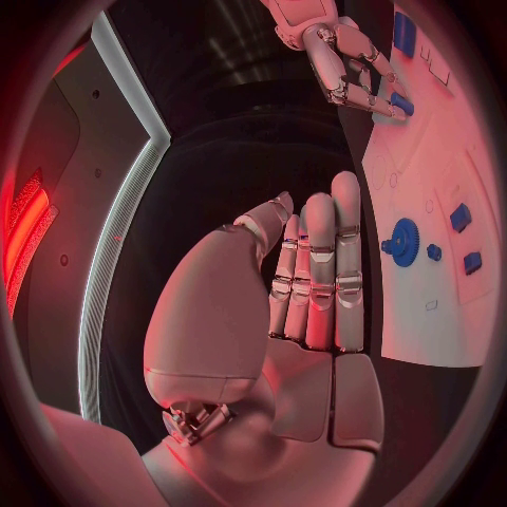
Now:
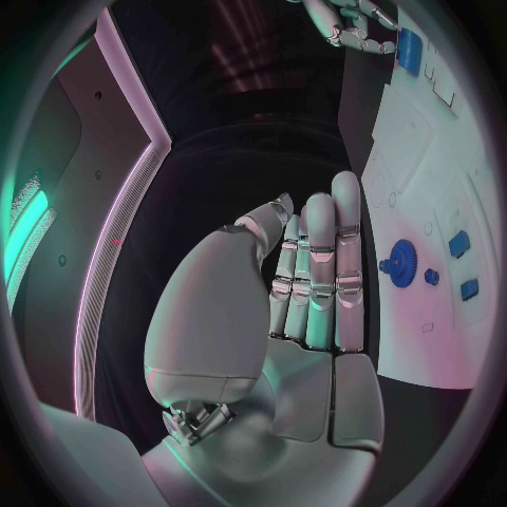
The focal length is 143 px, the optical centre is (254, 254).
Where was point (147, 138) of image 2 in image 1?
[146, 135]
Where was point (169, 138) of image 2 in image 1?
[168, 134]
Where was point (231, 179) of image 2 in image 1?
[231, 170]
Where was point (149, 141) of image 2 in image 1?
[148, 137]
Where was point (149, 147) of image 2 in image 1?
[148, 143]
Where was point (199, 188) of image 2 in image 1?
[199, 181]
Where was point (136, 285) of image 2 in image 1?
[138, 281]
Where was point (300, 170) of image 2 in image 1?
[300, 159]
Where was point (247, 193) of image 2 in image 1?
[248, 184]
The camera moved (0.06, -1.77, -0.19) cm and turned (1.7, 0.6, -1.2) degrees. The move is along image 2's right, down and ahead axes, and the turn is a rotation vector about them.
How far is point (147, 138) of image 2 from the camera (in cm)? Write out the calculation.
Same point in image 1: (146, 135)
Lens distortion: too large to triangulate
Estimated depth ≈ 107.1 cm
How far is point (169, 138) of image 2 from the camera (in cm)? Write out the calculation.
Same point in image 1: (168, 134)
Lens distortion: too large to triangulate
Estimated depth ≈ 127.4 cm
